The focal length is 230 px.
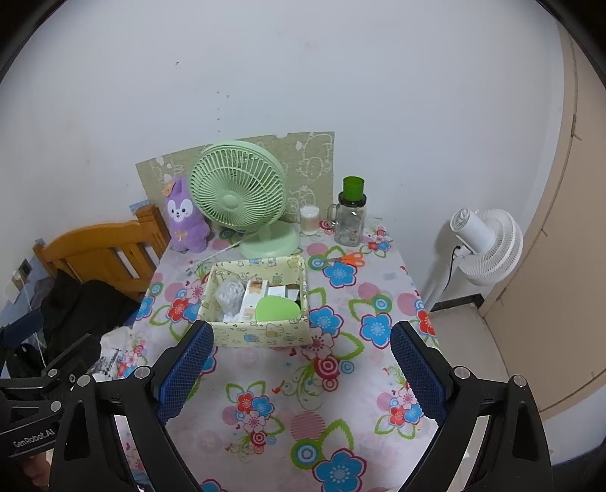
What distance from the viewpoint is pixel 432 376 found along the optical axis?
68mm

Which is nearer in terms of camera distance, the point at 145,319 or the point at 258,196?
the point at 258,196

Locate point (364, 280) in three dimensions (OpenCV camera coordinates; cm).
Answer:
(15.2, 5.2, 54.6)

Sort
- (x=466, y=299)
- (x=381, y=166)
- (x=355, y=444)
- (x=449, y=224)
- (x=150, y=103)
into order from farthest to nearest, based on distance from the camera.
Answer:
(x=466, y=299) → (x=449, y=224) → (x=381, y=166) → (x=150, y=103) → (x=355, y=444)

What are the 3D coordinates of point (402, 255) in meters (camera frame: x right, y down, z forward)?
(0.410, -0.015, 0.880)

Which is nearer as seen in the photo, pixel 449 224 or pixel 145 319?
pixel 145 319

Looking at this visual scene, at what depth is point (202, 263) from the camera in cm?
62.1

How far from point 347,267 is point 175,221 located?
1.629 feet

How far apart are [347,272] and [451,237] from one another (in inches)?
23.32

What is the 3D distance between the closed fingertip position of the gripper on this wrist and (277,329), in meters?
0.26

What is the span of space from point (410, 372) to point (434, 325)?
139.2cm

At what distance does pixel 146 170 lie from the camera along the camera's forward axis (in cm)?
56.2

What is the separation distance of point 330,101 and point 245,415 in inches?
28.21

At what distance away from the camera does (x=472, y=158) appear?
593 millimetres

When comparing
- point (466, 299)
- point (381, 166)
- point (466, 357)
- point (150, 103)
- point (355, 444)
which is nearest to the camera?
point (355, 444)

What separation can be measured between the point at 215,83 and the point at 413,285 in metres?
0.71

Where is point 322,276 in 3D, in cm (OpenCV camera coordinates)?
(5.1, 4.2, 56.5)

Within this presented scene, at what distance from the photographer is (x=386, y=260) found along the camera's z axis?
591mm

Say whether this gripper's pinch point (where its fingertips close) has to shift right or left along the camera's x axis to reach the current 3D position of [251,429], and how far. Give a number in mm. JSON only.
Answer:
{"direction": "left", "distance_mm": 86}

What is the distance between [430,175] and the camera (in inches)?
25.45

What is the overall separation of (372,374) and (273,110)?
637 millimetres

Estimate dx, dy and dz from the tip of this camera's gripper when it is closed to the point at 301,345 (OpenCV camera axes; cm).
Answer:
(-0.1, 13.1, 30.2)

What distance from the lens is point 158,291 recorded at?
0.55 metres

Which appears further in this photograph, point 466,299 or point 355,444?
point 466,299

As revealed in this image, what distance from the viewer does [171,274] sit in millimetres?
597

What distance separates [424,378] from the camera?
0.243 ft

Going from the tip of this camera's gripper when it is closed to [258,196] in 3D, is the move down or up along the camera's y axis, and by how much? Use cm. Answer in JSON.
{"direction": "up", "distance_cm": 15.6}
